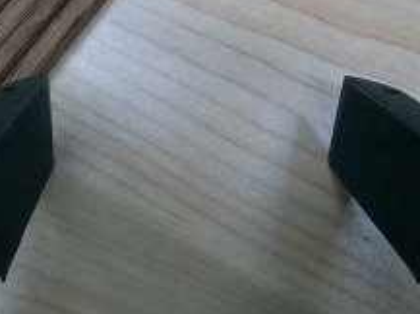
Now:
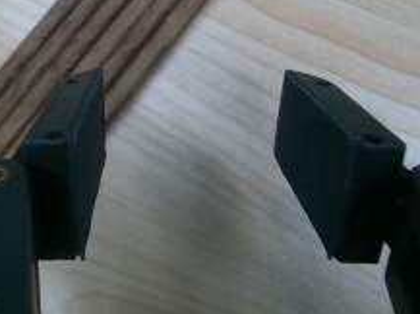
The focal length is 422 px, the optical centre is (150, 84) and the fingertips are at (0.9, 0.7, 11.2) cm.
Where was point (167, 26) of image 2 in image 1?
out of view
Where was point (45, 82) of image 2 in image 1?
out of view
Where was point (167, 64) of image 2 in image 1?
[84, 40]
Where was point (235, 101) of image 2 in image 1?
[164, 79]
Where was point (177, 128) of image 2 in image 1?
[93, 115]
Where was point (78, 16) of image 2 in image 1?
out of view
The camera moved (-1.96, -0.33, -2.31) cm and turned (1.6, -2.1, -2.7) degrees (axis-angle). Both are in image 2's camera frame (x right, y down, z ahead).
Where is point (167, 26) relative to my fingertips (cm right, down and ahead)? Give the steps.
Same point in image 1: out of view, so can't triangulate
Estimated depth: about 14.6 cm
Right of the camera = (x - centre x) * depth / focal length = (167 - 150) * 14.6 / 422 = 0.6 cm
Down from the camera = (y - centre y) * depth / focal length = (26 - 84) * 14.6 / 422 = -2.0 cm
From the fingertips = (right, down, depth) - fingertips = (0.6, -2.0, 14.6) - (0.9, 0.7, 11.2) = (-0.3, -2.7, 3.4) cm
Between the fingers? no
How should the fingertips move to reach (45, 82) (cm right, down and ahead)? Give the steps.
Same point in image 1: out of view, so can't triangulate
Estimated depth: about 13.7 cm
Right of the camera = (x - centre x) * depth / focal length = (45 - 150) * 13.7 / 422 = -3.4 cm
Down from the camera = (y - centre y) * depth / focal length = (82 - 84) * 13.7 / 422 = -0.1 cm
From the fingertips = (right, down, depth) - fingertips = (-3.4, -0.1, 13.7) - (0.9, 0.7, 11.2) = (-4.3, -0.8, 2.5) cm
Between the fingers? no
